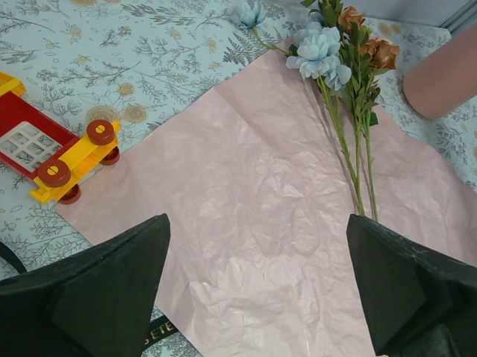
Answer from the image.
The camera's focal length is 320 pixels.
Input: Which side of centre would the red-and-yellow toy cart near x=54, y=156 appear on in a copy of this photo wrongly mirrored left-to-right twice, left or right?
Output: Left.
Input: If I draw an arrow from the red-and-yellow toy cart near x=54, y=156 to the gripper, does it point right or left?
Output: Right.
